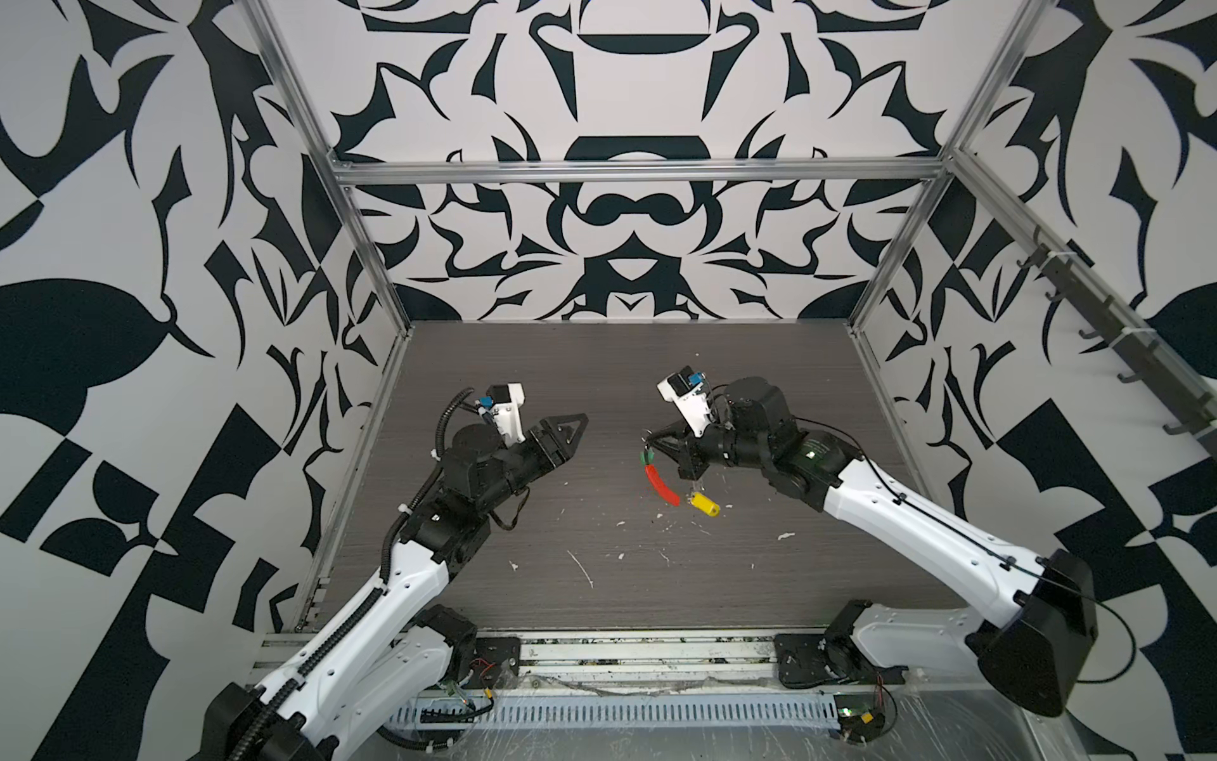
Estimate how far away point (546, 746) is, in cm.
68.5
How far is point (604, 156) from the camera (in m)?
0.957
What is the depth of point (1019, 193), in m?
0.792
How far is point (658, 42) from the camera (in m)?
0.794
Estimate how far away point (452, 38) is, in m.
0.792
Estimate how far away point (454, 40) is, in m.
0.794
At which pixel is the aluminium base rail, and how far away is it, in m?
(557, 664), 0.762 m
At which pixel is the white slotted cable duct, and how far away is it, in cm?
(608, 708), 71.4 cm
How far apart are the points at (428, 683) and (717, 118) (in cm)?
100.3
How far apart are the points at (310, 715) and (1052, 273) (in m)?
1.033
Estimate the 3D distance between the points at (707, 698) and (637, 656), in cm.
11.7
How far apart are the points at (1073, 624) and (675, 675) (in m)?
0.503
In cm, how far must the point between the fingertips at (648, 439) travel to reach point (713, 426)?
11.9
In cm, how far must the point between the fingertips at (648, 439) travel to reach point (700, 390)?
12.9
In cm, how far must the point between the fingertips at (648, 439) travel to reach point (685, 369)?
14.5
